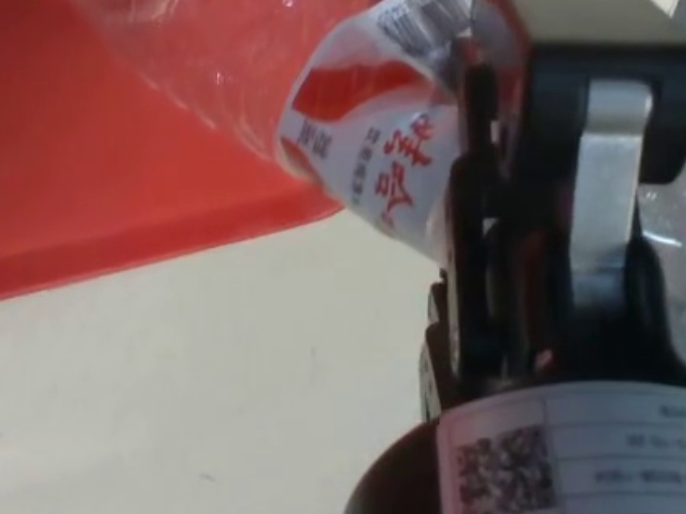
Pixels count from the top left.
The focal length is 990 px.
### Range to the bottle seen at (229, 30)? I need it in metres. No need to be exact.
0.26 m

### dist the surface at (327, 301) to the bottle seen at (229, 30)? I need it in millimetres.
277 mm

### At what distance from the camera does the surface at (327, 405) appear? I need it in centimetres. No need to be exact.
58 cm

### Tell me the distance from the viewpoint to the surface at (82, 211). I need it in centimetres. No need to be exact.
38 cm

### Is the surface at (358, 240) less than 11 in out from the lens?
No

